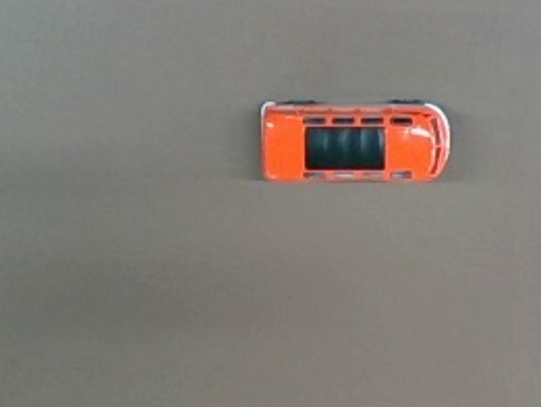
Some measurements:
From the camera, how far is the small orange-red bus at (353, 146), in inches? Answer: Around 19.9 in.
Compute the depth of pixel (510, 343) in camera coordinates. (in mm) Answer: Around 572 mm.
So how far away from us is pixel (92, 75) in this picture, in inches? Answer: Around 22.5 in.
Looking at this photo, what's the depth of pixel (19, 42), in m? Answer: Around 0.574 m.
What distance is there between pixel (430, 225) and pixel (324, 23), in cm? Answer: Around 15.9 cm.
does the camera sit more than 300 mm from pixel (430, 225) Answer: Yes.
